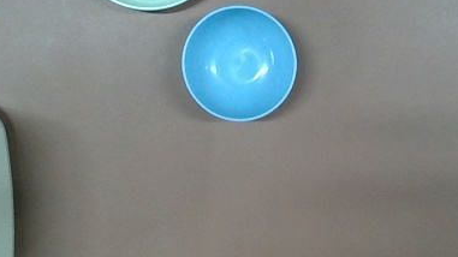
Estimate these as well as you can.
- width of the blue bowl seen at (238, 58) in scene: 13.6 centimetres
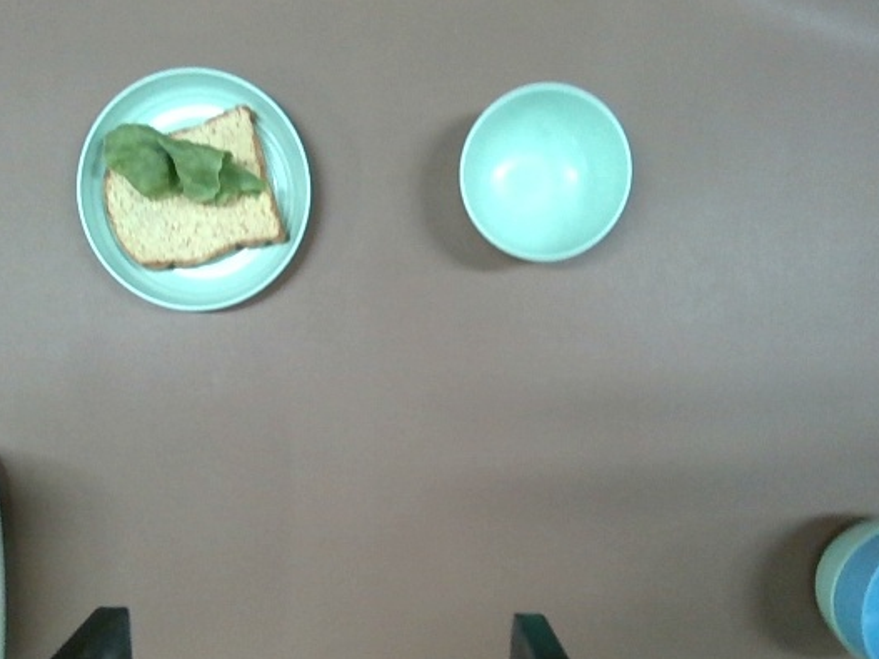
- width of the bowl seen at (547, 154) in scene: 13.4 centimetres
